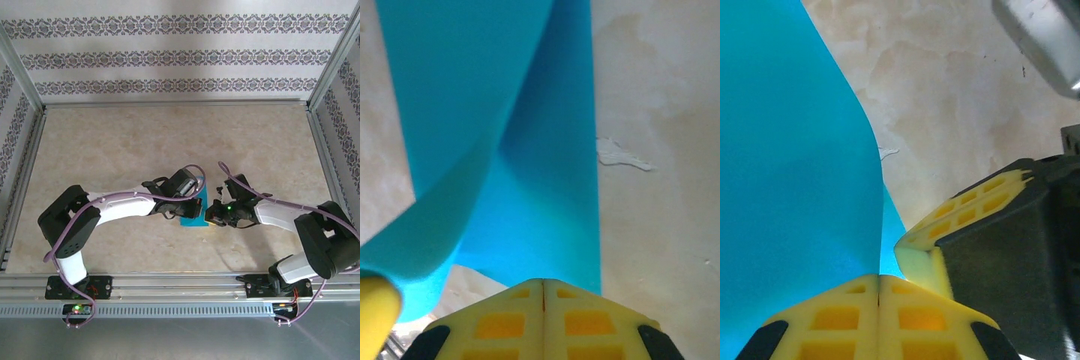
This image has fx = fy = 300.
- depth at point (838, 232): 13.1 cm
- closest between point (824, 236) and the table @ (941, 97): point (824, 236)
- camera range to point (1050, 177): 9.3 cm
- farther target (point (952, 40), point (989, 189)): point (952, 40)
